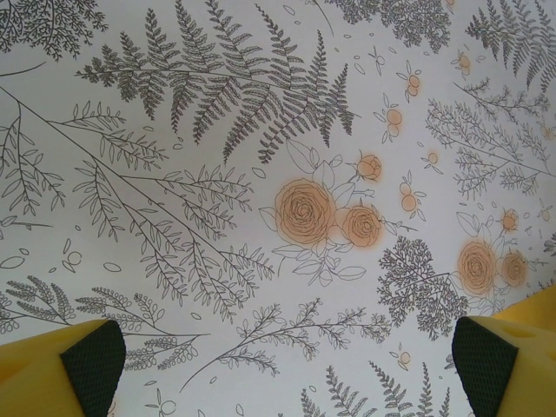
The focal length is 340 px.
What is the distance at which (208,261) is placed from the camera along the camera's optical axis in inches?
7.03

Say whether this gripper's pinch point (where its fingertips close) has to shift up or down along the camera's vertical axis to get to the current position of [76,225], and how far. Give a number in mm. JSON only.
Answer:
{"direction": "up", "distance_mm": 27}

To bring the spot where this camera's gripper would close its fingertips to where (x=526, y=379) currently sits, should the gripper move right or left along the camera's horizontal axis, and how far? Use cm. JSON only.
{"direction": "right", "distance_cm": 4.7}

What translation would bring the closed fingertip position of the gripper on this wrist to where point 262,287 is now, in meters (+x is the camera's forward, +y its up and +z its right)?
(0.095, -0.009, -0.012)

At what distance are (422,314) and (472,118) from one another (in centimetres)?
16.0

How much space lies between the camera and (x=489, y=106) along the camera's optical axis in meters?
0.28

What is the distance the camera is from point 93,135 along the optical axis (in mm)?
165

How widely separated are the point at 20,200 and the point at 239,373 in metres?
0.13

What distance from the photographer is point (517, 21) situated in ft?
1.01

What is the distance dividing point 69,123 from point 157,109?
42mm

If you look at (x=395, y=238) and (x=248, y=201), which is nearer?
(x=248, y=201)

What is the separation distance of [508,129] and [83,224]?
32.3cm

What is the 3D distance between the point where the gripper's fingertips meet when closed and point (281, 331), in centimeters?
10.1

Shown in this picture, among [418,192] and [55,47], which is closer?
[55,47]

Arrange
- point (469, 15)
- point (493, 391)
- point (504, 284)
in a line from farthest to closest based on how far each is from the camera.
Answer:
point (469, 15), point (504, 284), point (493, 391)

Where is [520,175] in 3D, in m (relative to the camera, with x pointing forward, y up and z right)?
(0.284, 0.028, 0.204)

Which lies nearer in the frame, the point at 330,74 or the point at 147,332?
the point at 147,332

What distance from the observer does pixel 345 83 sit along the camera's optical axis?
0.23 metres

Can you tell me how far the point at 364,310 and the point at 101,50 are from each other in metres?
0.21

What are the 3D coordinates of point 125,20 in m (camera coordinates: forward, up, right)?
(0.177, 0.100, -0.082)

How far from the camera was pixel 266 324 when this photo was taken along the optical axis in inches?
7.33

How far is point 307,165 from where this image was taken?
207 millimetres

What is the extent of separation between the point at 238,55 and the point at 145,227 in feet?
0.37

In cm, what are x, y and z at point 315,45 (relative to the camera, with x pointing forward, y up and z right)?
(22.1, 10.7, 2.3)

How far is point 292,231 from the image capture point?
0.652 feet

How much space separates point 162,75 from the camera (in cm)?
18.1

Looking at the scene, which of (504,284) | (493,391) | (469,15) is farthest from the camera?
(469,15)
